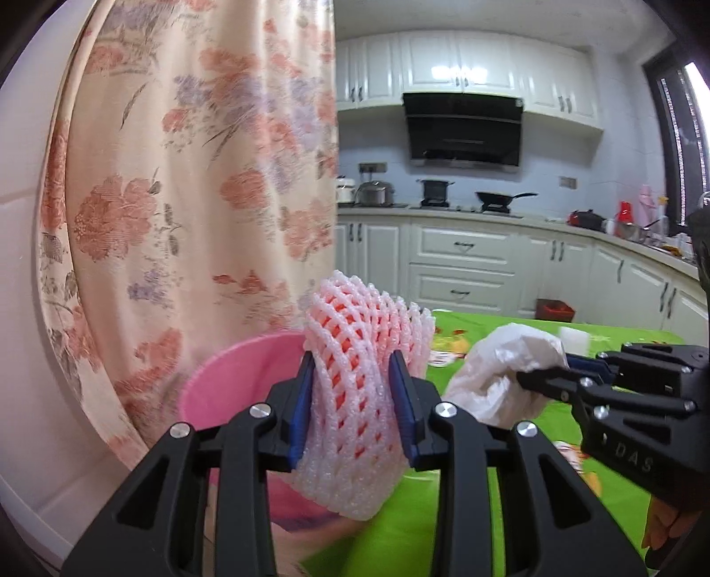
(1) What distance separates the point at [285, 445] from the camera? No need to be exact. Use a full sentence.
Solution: The point at [285, 445] lies at roughly 3 in from the camera.
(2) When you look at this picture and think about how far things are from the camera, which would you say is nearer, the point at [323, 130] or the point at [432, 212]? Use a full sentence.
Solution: Looking at the point at [323, 130] and the point at [432, 212], what sits nearer the lens is the point at [323, 130].
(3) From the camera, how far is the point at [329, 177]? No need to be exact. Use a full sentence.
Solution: From the lens, the point at [329, 177] is about 27 in away.
